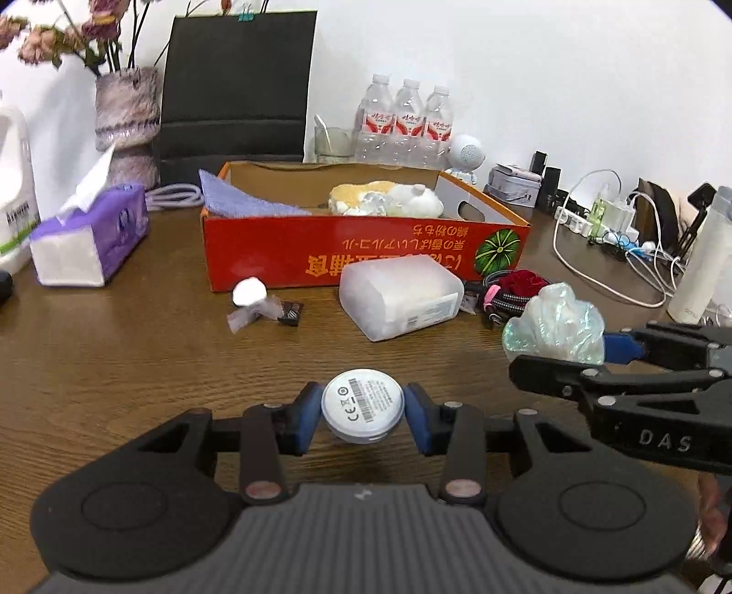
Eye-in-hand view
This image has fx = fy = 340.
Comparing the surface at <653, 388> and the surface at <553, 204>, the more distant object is the surface at <553, 204>.
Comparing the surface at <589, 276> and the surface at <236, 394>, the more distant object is the surface at <589, 276>.
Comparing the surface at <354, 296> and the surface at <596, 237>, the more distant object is the surface at <596, 237>.
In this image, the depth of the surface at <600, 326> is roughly 6 inches.
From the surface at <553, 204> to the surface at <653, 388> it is 29 inches.
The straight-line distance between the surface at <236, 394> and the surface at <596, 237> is 29 inches.
